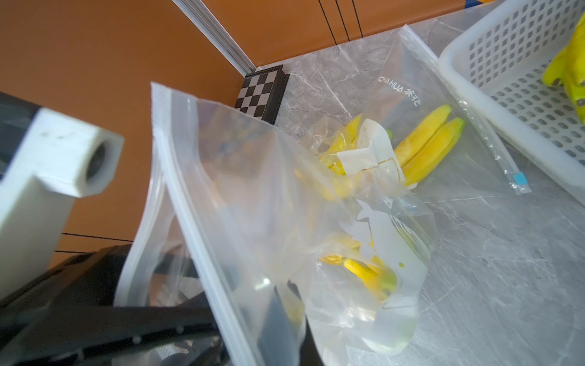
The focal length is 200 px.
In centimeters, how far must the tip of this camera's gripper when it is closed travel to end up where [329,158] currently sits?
21.5

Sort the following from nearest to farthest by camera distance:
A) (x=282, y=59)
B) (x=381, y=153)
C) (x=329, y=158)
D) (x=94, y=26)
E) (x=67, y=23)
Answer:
(x=381, y=153)
(x=329, y=158)
(x=67, y=23)
(x=94, y=26)
(x=282, y=59)

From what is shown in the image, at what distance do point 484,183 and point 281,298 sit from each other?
35.8 centimetres

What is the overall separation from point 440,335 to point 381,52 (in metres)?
0.495

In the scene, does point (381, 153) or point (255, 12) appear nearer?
point (381, 153)

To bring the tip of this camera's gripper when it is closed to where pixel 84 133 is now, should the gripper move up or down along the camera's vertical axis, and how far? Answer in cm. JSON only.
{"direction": "up", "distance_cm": 6.8}

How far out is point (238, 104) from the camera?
648 millimetres

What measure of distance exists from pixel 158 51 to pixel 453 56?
644 millimetres

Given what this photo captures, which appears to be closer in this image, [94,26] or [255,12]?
[94,26]

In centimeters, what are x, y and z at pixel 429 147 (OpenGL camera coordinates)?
(21.9, 4.5, -31.3)

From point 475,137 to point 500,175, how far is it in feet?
0.208

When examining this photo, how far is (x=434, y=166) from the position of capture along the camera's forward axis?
316 millimetres

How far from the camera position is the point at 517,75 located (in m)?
0.309

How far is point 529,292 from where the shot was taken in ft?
0.790

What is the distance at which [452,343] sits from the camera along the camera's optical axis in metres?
0.261

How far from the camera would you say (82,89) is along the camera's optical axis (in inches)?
17.22

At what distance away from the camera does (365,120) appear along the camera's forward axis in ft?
0.920

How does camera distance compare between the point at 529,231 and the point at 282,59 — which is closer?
the point at 529,231

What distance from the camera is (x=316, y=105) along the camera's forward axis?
0.518m

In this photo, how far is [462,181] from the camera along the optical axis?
0.308 meters

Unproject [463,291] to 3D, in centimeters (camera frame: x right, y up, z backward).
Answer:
(23.4, -13.9, -27.0)

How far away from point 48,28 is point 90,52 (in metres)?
0.062

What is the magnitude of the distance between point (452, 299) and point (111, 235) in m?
0.688

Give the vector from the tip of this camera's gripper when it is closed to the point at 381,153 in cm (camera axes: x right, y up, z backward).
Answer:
(11.8, 8.0, -16.0)

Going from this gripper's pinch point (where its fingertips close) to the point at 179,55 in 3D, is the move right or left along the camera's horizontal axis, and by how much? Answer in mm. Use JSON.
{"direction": "left", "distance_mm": 306}

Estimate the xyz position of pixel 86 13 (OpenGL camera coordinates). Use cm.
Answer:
(-42.3, 32.6, -43.1)

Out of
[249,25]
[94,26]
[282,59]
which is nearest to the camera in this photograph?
[94,26]
